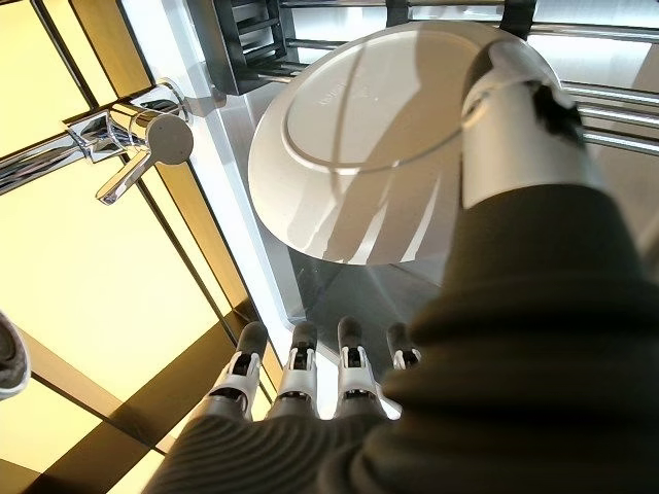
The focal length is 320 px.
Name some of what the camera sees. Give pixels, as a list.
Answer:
- white plate (359, 155)

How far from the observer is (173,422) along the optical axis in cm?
54.6

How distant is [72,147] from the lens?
295mm
